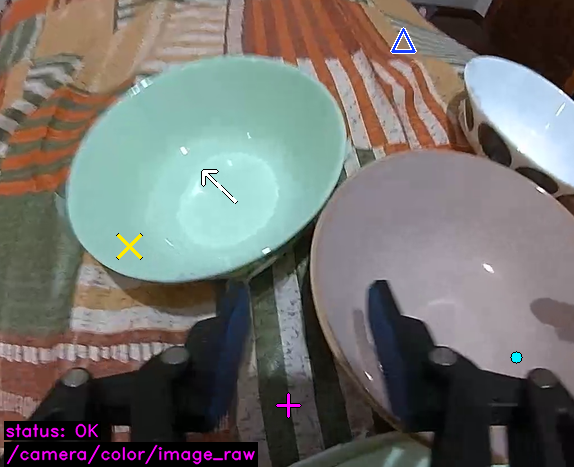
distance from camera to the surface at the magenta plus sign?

5.4 inches

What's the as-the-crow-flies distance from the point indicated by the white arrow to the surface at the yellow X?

2.8 inches

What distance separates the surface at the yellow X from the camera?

6.0 inches

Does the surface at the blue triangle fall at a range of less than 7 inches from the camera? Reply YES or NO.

NO

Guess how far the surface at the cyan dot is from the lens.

5.5 inches

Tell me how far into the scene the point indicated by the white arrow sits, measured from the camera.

8.0 inches

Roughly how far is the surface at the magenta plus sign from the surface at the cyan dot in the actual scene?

4.5 inches

